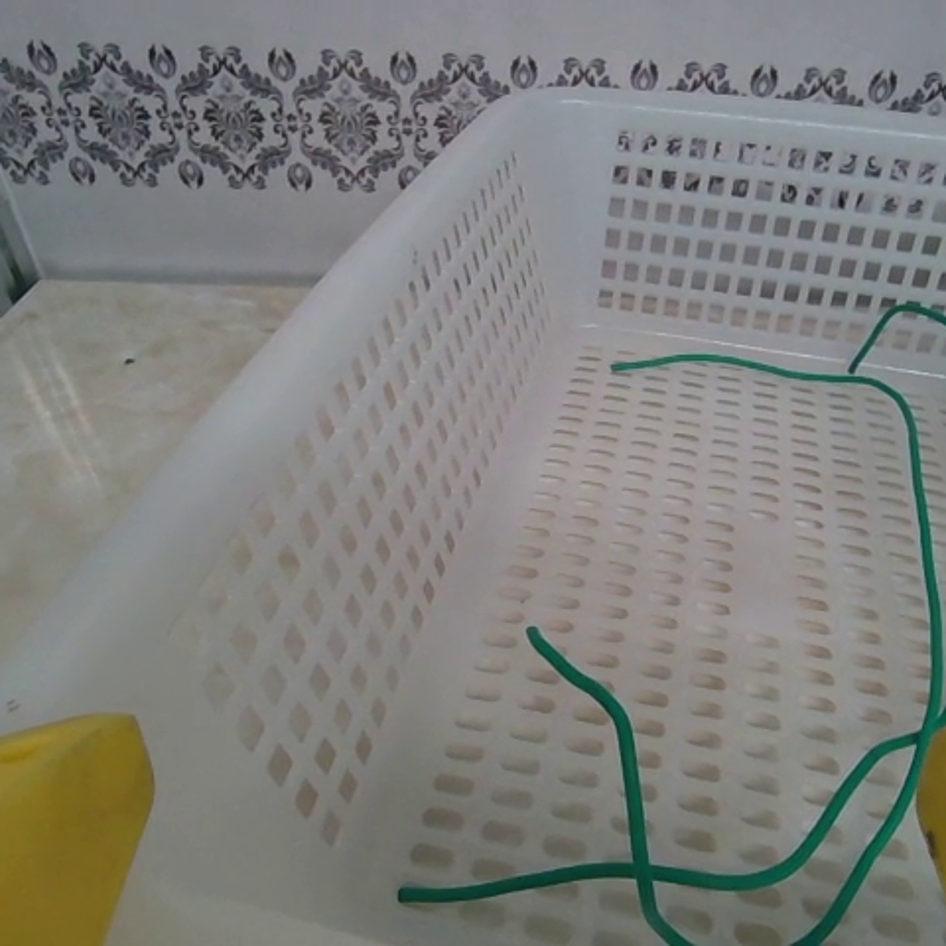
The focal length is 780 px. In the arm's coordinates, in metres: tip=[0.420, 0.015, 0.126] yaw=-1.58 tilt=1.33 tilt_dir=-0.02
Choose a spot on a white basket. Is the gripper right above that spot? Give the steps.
White basket: pixel (430, 473)
Going straight down, the gripper lands: below the image
Error right in the image ≈ -0.028 m
Error up in the image ≈ 0.131 m
Image right, in the arm's axes = (cos(yaw), sin(yaw)) = (cos(-1.58), sin(-1.58)) = (-0.009, -1.000)
Image up, in the arm's axes = (-sin(yaw), cos(yaw)) = (1.000, -0.009)
Move = error right × image right + error up × image up = -0.028 × (-0.009, -1.000) + 0.131 × (1.000, -0.009) = (0.131, 0.027) m
New position = tip + move = (0.420, 0.015) + (0.131, 0.027) = (0.551, 0.042) m
Length of the move = √(0.131² + 0.027²) = 0.134 m
Lined up (within 0.02 m)? 0.134 ≥ 0.02, so no
